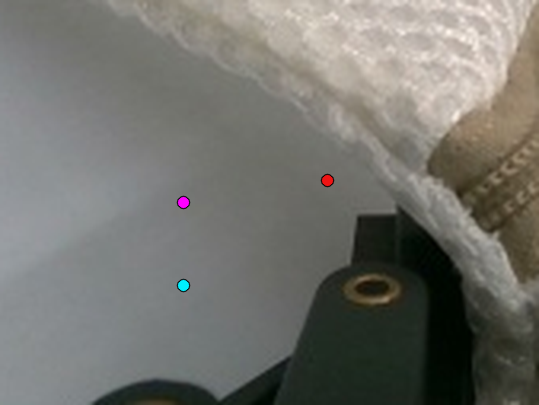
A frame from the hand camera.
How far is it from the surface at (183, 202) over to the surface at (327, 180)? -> ~22 mm
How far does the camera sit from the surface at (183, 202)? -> Roughly 110 mm from the viewpoint.
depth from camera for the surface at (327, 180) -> That's 112 mm.
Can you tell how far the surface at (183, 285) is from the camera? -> It's 103 mm away.
